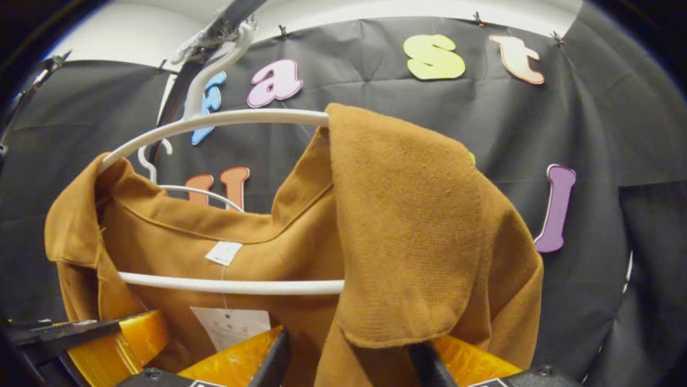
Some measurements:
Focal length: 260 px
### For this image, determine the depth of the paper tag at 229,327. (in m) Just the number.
0.122

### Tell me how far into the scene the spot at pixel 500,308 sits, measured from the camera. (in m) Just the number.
0.110

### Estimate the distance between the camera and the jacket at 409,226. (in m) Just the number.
0.086

